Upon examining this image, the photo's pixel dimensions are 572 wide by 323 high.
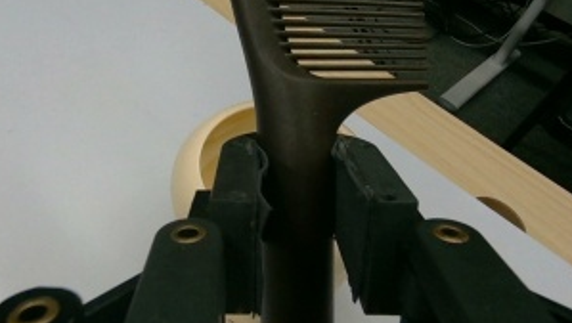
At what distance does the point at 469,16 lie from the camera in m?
1.778

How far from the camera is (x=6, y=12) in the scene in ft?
1.231

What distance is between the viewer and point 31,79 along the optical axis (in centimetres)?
33.2

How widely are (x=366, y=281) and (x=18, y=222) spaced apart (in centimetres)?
26.0

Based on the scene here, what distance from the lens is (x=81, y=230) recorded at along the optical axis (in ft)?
0.860

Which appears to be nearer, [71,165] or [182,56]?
[71,165]

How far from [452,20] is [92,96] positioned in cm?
172.8

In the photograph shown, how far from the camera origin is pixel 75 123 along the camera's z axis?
1.025 ft

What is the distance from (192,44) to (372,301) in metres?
0.358

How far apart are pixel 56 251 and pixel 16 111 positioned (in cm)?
13.0

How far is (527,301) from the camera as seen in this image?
5.7 cm

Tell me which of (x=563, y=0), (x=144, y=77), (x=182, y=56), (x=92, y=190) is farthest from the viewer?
(x=563, y=0)

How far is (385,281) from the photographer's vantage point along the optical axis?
0.078 m

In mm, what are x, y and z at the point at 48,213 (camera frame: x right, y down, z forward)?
(-156, 34, 265)

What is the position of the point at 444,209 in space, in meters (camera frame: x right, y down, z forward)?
(0.118, 0.035, 0.318)

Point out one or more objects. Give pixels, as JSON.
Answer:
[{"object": "comb", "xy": [307, 98]}]

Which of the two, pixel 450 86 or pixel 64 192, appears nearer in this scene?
pixel 64 192

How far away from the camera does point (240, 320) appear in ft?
0.760
